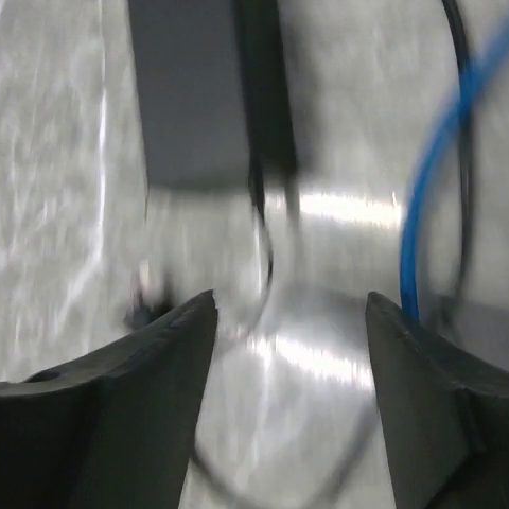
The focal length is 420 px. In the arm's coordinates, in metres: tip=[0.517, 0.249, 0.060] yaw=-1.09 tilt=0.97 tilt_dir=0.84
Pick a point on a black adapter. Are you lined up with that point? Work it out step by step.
Black adapter: pixel (207, 55)
Going straight down, the gripper lands at: (335, 294)
Offset right in the picture ≈ -0.037 m
Offset up in the picture ≈ 0.098 m
Picture right, in the arm's axes = (cos(yaw), sin(yaw)) = (cos(-1.09), sin(-1.09)) = (0.462, -0.887)
Picture up, in the arm's axes = (-sin(yaw), cos(yaw)) = (0.887, 0.462)
Move = offset right * picture right + offset up * picture up = -0.037 * (0.462, -0.887) + 0.098 * (0.887, 0.462) = (0.070, 0.078) m
Target = tip + move = (0.517, 0.249) + (0.070, 0.078) = (0.587, 0.327) m
Distance to move = sqrt(0.070^2 + 0.078^2) = 0.105 m
Lined up (within 0.02 m)? 0.105 >= 0.02, so no
